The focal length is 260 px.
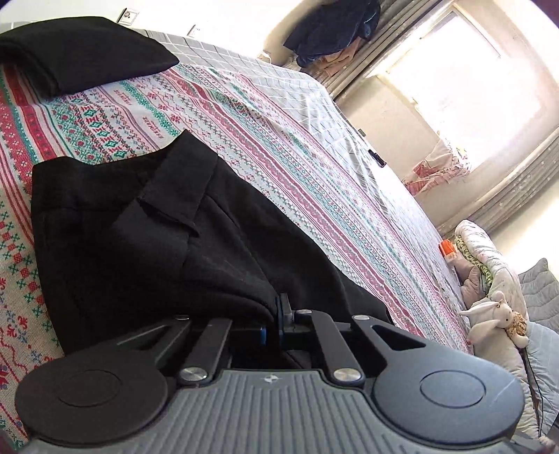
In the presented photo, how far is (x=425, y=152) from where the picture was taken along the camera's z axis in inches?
82.61

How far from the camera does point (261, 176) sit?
14.09 inches

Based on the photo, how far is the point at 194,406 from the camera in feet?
0.166

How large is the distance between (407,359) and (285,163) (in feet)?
1.362

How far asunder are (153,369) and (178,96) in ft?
1.276

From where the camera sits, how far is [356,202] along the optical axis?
0.572m

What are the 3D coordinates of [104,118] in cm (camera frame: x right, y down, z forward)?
(-18.2, -13.2, 21.9)

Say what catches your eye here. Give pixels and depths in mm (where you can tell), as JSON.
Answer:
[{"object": "striped bedspread", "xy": [297, 147], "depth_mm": 530}, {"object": "folded black garment", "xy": [70, 59]}]

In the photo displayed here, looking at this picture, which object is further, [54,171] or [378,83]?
[378,83]

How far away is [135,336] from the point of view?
0.265 feet

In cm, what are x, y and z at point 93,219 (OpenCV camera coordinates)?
(-11.6, -1.3, 14.0)

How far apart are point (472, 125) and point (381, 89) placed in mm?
1017

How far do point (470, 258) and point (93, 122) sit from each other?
1.656 m

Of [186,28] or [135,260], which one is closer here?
[135,260]

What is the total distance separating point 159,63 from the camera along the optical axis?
32.3cm

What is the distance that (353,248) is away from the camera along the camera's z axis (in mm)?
422

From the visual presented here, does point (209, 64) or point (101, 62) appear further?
point (209, 64)

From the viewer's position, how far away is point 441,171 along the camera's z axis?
2013 mm
